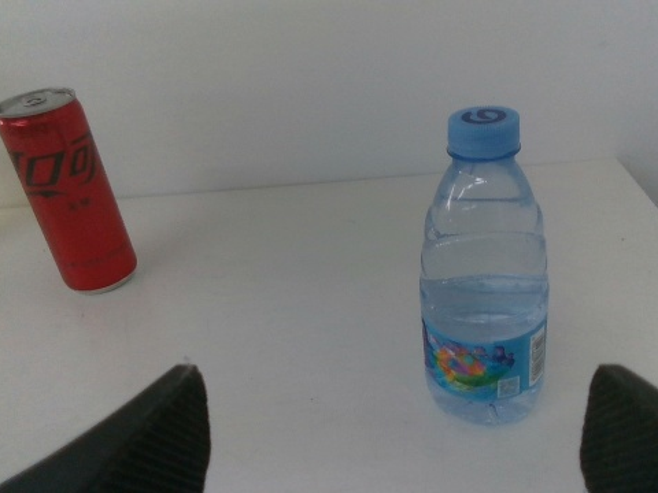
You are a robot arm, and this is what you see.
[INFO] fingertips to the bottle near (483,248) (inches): 6.7
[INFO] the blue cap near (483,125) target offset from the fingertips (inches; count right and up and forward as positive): +1.6, +1.1, +6.1
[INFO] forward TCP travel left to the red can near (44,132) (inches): 12.7
